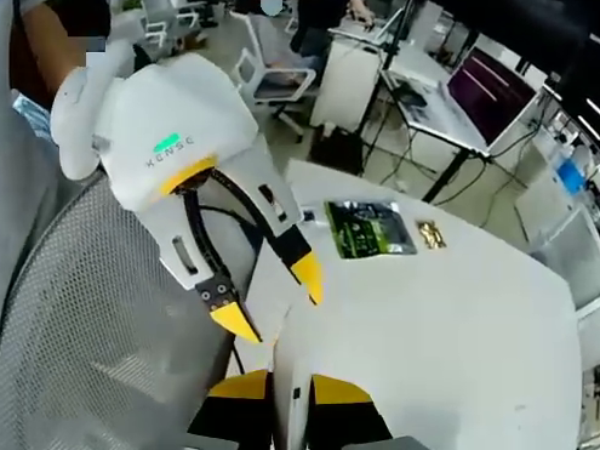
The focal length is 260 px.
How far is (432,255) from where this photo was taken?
44.2 centimetres

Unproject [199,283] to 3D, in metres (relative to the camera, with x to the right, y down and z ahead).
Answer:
(-0.066, 0.037, 0.155)

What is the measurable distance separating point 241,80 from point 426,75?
4.026 ft

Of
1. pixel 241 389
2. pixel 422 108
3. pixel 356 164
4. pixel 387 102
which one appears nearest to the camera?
pixel 241 389

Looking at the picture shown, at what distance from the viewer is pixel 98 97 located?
6.5 centimetres

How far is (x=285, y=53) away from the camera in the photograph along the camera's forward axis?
124.0cm

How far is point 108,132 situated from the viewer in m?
0.07

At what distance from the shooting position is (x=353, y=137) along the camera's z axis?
1754 millimetres

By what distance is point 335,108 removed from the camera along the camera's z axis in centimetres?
168.3

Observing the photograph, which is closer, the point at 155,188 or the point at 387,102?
the point at 155,188

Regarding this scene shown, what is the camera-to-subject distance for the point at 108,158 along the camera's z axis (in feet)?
0.25

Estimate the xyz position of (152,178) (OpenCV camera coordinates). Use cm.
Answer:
(-5.2, -1.8, 7.9)

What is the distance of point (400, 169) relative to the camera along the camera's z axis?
6.136ft

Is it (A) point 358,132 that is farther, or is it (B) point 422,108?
(A) point 358,132

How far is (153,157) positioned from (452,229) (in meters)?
0.58

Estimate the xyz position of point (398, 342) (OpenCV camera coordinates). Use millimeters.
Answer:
(146, 167, 327)

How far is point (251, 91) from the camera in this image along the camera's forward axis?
134.9cm

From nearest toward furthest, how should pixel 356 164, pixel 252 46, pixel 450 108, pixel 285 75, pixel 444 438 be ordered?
1. pixel 444 438
2. pixel 450 108
3. pixel 252 46
4. pixel 285 75
5. pixel 356 164

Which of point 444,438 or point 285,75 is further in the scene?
point 285,75

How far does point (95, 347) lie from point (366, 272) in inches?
14.55

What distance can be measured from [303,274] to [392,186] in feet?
5.50

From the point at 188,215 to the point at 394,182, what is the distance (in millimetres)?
1768
